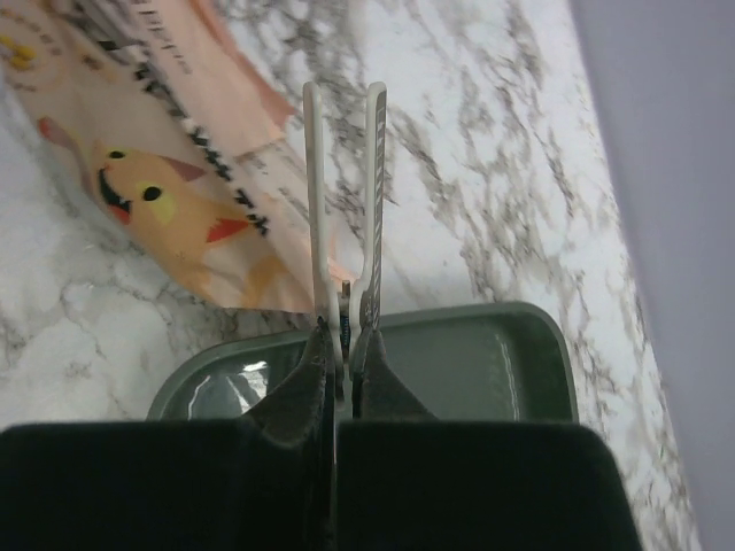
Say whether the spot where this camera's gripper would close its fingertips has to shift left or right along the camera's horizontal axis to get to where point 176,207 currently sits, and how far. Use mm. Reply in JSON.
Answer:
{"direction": "left", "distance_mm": 98}

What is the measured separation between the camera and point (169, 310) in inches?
13.27

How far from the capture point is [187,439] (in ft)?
0.109

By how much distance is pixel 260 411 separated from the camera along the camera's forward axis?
8.1 cm

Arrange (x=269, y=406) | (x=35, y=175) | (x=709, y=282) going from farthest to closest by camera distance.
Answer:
(x=709, y=282)
(x=35, y=175)
(x=269, y=406)

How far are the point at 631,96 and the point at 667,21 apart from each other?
0.247 ft

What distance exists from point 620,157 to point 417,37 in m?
0.280

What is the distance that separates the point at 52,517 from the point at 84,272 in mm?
339

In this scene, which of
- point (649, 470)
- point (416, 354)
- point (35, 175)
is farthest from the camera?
point (649, 470)

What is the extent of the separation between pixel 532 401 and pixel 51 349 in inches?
16.18

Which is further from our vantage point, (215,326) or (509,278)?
(509,278)

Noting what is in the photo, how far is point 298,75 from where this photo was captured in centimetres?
38.2

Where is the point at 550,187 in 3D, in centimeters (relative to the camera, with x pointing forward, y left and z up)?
(49.1, -19.7, 9.9)

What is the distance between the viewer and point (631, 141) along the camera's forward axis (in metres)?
0.507

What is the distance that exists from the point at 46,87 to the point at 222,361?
208 millimetres

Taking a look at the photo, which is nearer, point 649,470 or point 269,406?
point 269,406

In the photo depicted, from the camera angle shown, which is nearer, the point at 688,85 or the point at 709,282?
the point at 688,85

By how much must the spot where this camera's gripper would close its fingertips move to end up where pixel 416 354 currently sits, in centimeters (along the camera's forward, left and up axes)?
(26.6, -4.8, -5.0)

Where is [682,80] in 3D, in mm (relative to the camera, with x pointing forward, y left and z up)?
(442, -310, 196)

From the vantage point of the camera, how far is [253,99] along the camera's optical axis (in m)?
0.270

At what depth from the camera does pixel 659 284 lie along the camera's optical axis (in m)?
0.527

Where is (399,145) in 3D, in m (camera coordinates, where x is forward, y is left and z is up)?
(0.418, -0.026, 0.123)

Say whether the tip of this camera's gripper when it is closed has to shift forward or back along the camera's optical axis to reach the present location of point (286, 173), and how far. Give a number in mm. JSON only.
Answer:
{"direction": "forward", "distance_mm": 126}

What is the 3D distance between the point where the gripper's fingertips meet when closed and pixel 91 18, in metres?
0.163

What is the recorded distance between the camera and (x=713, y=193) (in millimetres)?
449

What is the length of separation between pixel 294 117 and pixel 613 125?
0.375 metres

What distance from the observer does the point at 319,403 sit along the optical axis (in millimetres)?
86
